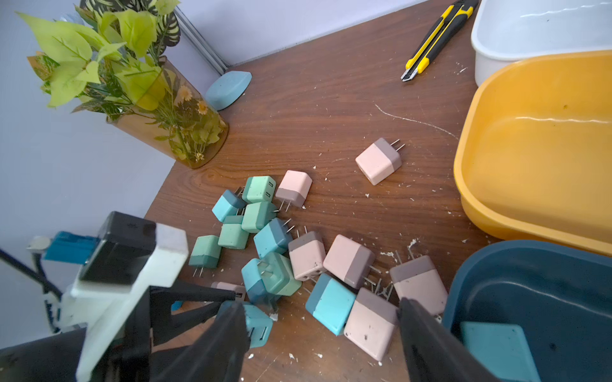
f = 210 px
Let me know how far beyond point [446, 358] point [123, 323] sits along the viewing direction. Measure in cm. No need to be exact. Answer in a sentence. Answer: Measured from the camera, point [123, 323] sits behind point [446, 358] by 8 cm.
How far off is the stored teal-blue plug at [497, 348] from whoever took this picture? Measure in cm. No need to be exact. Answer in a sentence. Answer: The distance from the camera to the stored teal-blue plug at [497, 348] is 16 cm.
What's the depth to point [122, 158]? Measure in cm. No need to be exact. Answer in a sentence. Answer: Looking through the camera, point [122, 158] is about 54 cm away.
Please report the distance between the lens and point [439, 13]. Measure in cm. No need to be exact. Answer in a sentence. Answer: Point [439, 13] lies at roughly 41 cm from the camera.
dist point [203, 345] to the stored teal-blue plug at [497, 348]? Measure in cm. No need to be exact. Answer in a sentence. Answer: The distance separating point [203, 345] and the stored teal-blue plug at [497, 348] is roughly 21 cm.
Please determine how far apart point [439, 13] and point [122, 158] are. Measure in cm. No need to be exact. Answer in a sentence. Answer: As the crow flies, point [439, 13] to point [122, 158] is 78 cm.
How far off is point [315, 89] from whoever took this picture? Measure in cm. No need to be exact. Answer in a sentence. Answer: Measured from the camera, point [315, 89] is 49 cm away.
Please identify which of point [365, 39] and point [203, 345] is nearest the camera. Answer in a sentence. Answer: Of point [365, 39] and point [203, 345], the one in front from the camera's view is point [203, 345].
